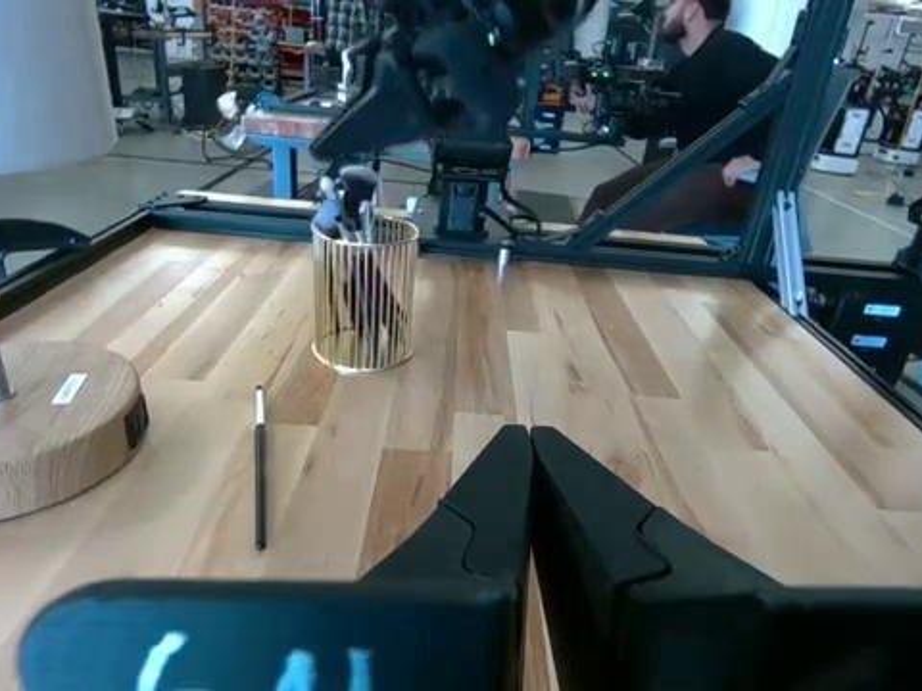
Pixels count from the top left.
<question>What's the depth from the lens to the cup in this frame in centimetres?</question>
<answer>approx. 44.6 centimeters</answer>
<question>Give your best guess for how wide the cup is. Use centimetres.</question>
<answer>approx. 7.2 centimeters</answer>
